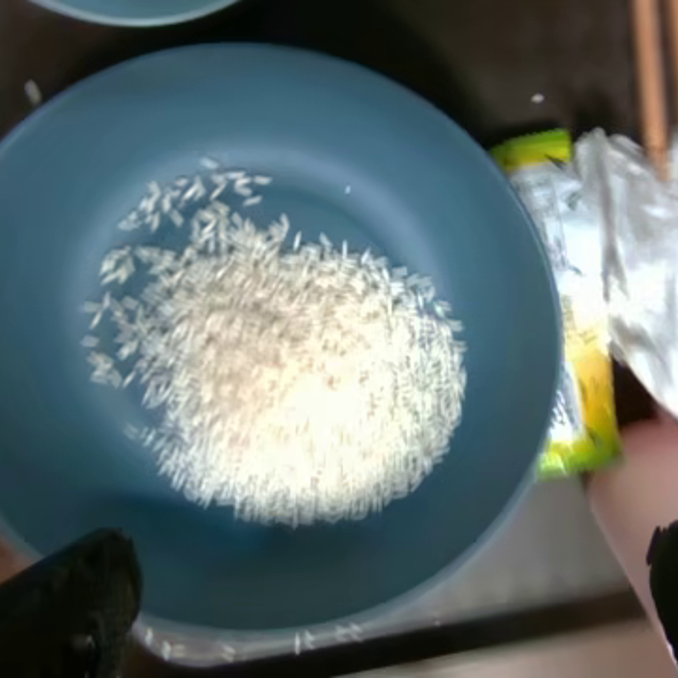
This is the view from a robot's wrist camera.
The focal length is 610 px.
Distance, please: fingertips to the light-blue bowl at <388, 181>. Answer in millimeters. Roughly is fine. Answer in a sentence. The distance from the fingertips to the light-blue bowl at <388, 181> is 158 millimetres.
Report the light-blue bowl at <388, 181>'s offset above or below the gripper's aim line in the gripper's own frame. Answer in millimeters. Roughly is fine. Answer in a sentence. The up/down move of the end effector in its own frame that lines it up with the light-blue bowl at <388, 181> is 26 millimetres up.
